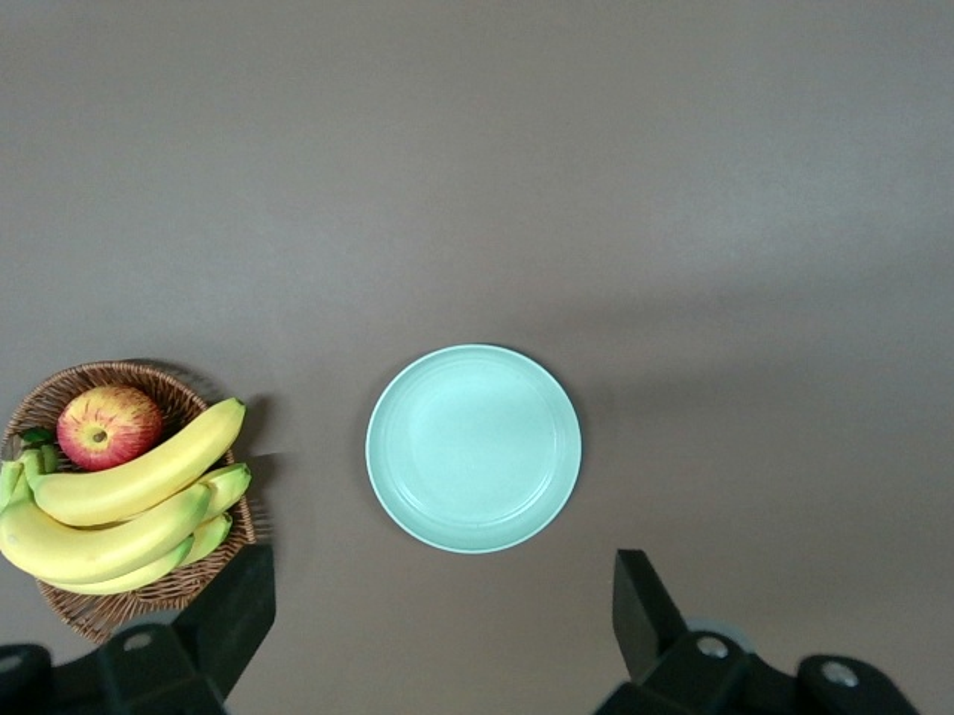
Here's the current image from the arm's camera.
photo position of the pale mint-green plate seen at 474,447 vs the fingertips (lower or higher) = higher
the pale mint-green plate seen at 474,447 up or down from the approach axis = down
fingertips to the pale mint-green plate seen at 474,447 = 39 cm
